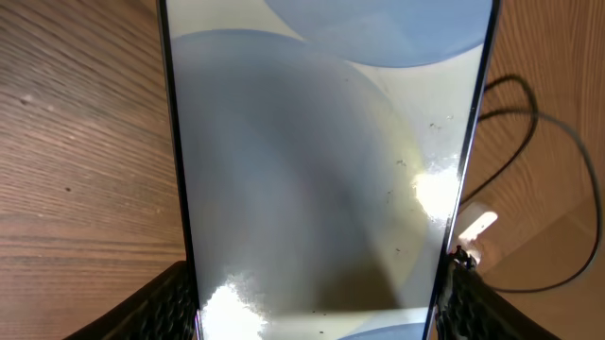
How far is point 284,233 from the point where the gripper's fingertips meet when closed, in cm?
1.8

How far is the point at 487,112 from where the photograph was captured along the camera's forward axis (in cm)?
31.5

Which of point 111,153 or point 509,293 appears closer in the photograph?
point 111,153

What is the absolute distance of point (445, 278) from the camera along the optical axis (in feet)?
0.283

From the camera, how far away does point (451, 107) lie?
7.6 centimetres

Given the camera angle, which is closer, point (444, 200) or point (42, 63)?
point (444, 200)

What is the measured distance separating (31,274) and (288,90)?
0.865ft

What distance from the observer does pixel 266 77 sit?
73 mm

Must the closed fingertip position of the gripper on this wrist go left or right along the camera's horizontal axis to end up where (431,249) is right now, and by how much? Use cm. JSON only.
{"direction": "right", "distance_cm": 3.9}

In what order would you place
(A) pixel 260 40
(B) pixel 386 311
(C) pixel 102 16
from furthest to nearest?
(C) pixel 102 16 → (B) pixel 386 311 → (A) pixel 260 40

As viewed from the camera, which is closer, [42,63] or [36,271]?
[42,63]

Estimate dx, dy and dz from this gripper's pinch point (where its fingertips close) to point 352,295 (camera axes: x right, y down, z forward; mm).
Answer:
(16, 5, 0)

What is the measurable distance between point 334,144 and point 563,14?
31.5 cm

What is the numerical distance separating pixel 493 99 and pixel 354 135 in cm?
29.5

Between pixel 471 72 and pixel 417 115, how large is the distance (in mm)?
16

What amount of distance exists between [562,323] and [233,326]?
874 mm

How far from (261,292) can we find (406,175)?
5.6 centimetres

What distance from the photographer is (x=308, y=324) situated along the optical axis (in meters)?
0.098

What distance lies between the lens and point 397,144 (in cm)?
7.9

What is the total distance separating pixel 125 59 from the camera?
157 millimetres

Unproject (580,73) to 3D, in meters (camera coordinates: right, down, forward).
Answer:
(0.308, -0.108, 0.338)

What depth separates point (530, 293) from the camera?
0.714 metres

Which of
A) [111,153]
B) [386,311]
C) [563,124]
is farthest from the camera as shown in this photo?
[563,124]

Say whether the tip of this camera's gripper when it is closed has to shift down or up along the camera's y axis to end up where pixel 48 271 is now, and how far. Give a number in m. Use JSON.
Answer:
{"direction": "down", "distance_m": 0.042}

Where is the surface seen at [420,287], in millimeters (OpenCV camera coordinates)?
(36, 36, 95)

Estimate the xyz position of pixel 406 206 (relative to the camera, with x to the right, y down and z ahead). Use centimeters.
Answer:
(2.9, 1.0, 8.6)

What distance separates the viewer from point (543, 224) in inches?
27.07
